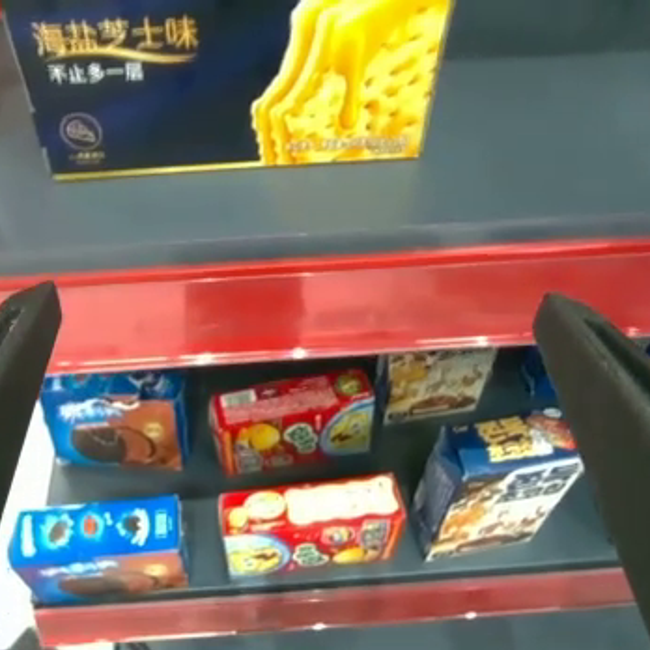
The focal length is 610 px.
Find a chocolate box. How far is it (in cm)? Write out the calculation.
Location: (299, 525)
Endpoints: (224, 537), (404, 514)
Size in the image = sqrt((404 - 224)^2 + (537 - 514)^2) = 181 px
True size ≈ 14.1 cm
Depth = focal length * true size / size in the image = 610 * 14.1 / 181 = 47.5 cm
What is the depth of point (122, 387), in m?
0.546
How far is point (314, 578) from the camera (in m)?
0.515
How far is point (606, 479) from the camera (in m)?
0.100
